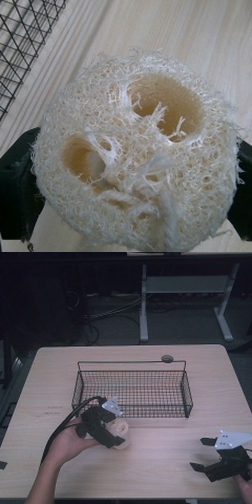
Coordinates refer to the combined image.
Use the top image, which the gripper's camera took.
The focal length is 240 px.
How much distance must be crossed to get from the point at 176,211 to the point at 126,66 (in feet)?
0.151

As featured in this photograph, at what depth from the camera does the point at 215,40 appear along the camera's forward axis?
218 mm

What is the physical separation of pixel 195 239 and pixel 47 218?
5.17 inches

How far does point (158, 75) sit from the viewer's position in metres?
0.077

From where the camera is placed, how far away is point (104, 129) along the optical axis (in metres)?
0.068

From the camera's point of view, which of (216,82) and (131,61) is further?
(216,82)

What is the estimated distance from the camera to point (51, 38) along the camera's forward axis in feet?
0.659

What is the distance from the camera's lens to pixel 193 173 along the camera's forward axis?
67 millimetres

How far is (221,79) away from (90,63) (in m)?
0.112

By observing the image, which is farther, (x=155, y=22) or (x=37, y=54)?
(x=155, y=22)

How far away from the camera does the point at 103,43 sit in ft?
0.674

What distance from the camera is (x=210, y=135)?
72 millimetres

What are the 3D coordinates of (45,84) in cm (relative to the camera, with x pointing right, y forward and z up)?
(-6.6, 19.0, 3.4)

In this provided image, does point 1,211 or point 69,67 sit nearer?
point 1,211

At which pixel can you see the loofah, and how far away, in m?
[136,160], 0.066 m

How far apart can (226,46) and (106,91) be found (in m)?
0.183

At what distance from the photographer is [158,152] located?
0.221ft

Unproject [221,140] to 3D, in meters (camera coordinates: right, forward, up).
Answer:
(0.028, 0.072, -0.004)
